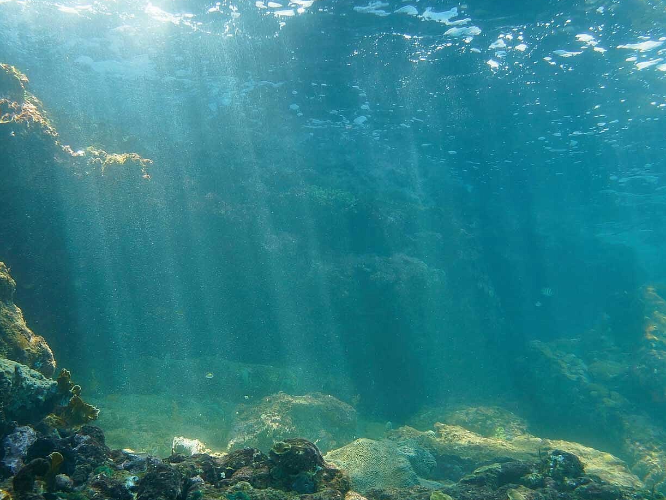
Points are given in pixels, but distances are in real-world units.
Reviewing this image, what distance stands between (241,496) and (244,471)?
1.05 metres

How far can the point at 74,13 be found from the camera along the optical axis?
509 inches

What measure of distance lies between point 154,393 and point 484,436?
1038 centimetres

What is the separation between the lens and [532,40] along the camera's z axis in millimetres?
13285

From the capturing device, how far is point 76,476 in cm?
423

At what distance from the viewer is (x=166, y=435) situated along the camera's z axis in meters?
9.65

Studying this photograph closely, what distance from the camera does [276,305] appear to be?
15431mm

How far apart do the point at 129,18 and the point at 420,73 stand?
33.3 feet

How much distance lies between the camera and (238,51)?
14767mm

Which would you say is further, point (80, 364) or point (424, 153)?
point (424, 153)

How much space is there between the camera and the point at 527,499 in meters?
6.40

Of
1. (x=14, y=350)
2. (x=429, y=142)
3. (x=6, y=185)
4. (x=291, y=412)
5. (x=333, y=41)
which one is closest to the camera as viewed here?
(x=14, y=350)

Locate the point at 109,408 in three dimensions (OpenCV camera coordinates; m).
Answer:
(-5.44, 3.82, 9.80)

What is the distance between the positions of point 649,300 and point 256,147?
856 inches

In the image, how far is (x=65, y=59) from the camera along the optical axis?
51.6 feet

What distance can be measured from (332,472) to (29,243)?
30.0 feet

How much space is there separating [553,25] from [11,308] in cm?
1500

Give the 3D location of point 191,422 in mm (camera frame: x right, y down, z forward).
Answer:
(-3748, 4467, 10806)

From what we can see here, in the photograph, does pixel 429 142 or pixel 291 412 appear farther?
pixel 429 142

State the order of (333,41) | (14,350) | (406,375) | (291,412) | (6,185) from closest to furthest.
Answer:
1. (14,350)
2. (6,185)
3. (291,412)
4. (333,41)
5. (406,375)

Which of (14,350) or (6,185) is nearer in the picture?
(14,350)

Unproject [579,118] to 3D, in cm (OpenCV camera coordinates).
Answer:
(935, -513, 1776)

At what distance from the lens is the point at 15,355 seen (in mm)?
6342
